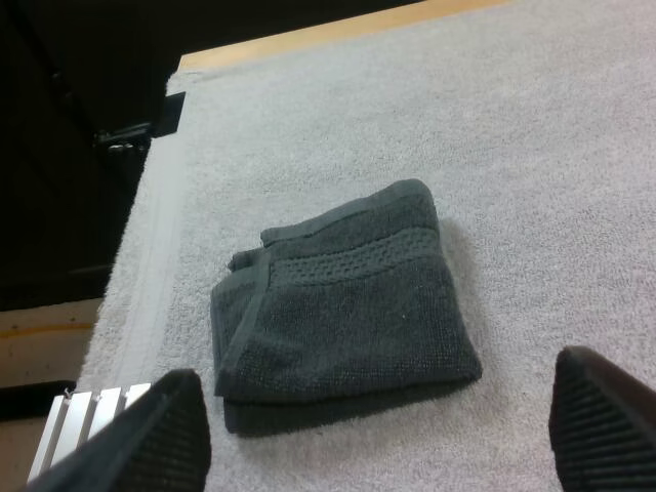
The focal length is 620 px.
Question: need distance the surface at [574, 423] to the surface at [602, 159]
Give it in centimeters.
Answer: About 28.0 cm.

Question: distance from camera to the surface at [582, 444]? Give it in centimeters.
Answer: About 8.7 cm.

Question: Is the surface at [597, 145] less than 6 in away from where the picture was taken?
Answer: No.

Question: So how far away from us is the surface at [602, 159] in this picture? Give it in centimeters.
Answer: About 33.7 cm.

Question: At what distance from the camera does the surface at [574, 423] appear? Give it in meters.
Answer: About 0.089 m.

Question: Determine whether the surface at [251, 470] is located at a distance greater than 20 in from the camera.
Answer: No.

